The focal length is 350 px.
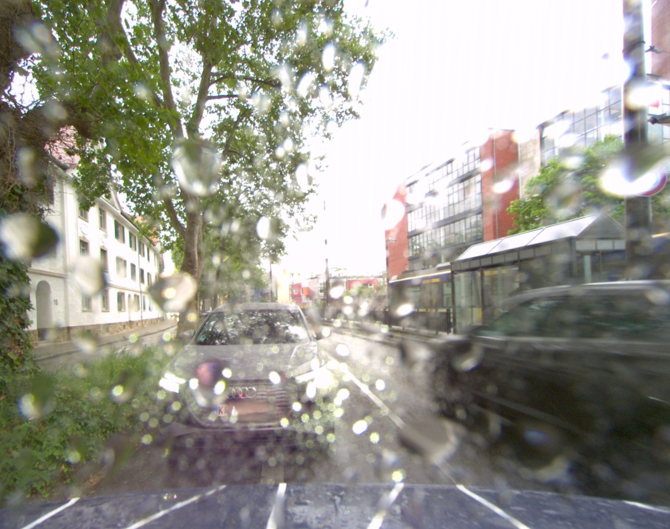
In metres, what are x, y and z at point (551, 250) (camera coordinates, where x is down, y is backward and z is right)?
(-0.24, -9.11, 4.91)

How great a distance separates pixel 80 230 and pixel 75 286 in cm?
371

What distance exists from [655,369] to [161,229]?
67.9ft

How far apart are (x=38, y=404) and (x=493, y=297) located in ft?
40.3

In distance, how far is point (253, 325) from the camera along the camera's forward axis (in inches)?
178

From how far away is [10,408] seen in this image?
2.58 meters

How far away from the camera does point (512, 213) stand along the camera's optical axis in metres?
32.0

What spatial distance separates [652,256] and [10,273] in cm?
1275

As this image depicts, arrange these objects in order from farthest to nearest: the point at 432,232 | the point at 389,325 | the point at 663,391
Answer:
the point at 432,232, the point at 389,325, the point at 663,391

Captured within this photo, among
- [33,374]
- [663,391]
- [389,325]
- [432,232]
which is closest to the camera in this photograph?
[663,391]

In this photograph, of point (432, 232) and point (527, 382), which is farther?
point (432, 232)

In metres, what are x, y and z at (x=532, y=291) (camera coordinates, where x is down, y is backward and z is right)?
(0.74, -9.51, 4.80)

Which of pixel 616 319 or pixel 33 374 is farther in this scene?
pixel 33 374

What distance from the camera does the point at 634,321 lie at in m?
2.64

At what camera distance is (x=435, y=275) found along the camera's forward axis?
18337 millimetres

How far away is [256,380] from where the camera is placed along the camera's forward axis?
10.2ft

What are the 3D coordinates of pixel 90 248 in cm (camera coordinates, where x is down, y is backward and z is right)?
(-117, -2112, -1638)

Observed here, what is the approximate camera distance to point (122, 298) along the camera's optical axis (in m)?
26.7

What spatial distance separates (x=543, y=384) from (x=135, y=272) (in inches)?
1416

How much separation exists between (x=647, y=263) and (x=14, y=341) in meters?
12.8

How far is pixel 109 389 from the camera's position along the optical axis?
5.21 metres

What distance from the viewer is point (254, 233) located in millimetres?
17569

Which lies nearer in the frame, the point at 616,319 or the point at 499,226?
the point at 616,319
